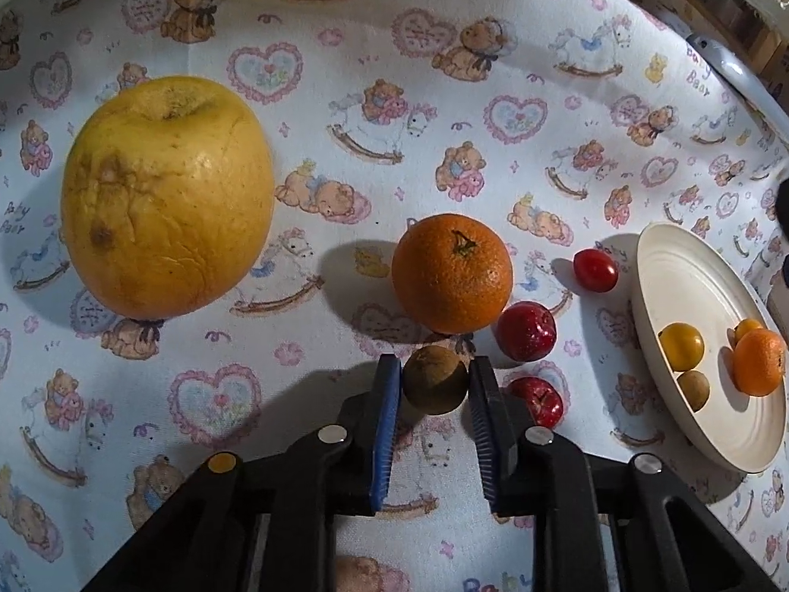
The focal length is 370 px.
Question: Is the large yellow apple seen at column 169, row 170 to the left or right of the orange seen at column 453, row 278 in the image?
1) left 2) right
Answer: 1

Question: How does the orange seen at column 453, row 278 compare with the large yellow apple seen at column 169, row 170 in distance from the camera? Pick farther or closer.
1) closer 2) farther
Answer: 2

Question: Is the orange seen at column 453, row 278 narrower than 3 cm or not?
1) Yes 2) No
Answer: 2

